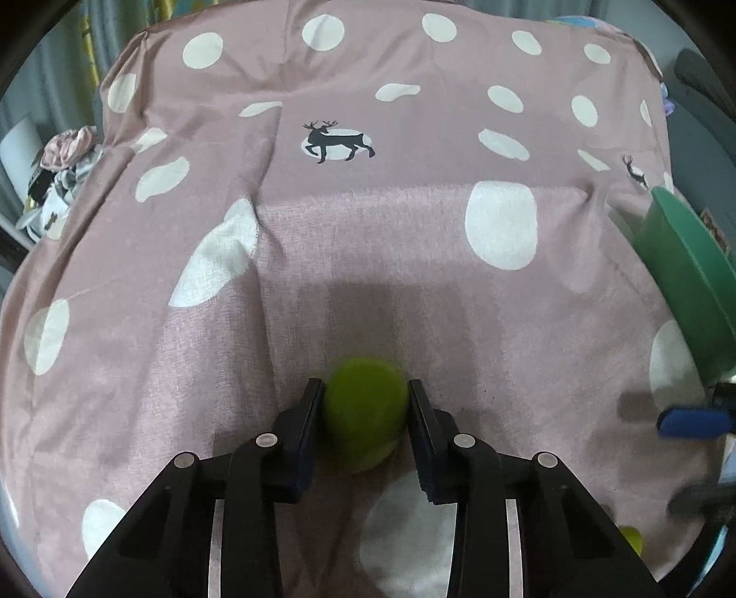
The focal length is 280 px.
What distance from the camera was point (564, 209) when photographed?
17.8 centimetres

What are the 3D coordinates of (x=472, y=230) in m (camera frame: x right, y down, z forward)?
(0.069, -0.054, 0.170)

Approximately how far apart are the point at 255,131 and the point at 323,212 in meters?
0.206

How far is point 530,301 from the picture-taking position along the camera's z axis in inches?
6.17

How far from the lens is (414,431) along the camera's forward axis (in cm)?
9.3

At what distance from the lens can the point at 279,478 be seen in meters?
0.066

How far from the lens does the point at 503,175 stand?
0.227 meters

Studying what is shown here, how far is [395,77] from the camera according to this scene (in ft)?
1.087

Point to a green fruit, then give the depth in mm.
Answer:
[364,414], 93 mm

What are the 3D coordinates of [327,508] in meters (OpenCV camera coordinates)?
(-0.015, 0.079, 0.095)

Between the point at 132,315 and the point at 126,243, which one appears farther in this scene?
the point at 126,243

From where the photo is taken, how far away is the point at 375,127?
0.859 feet

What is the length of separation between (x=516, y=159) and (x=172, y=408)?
36.5 cm

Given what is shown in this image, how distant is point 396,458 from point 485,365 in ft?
0.215

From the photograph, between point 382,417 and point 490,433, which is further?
point 490,433

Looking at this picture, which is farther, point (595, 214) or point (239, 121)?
point (239, 121)

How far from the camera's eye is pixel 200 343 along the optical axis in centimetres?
10.8

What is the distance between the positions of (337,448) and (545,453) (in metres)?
0.072
